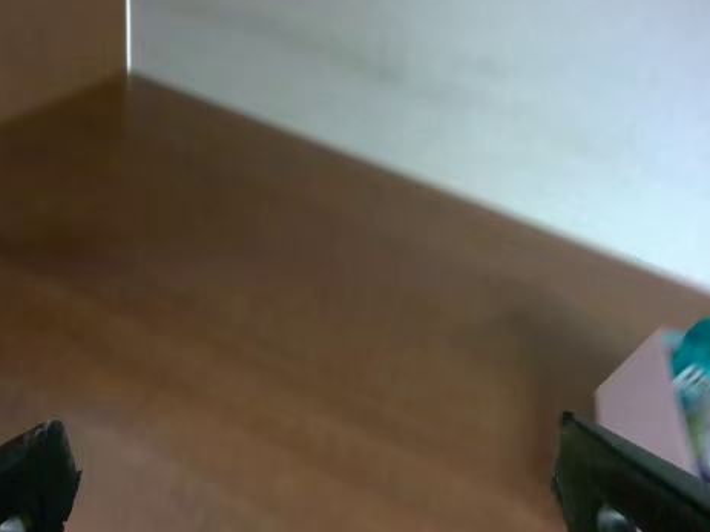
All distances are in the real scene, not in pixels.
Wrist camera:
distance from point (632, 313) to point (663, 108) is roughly 0.237 metres
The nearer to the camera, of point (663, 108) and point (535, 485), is point (535, 485).
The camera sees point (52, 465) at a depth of 0.084 metres.
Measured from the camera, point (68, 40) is 0.629 metres away.
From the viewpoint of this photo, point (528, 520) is 0.371 metres away.
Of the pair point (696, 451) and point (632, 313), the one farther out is point (632, 313).
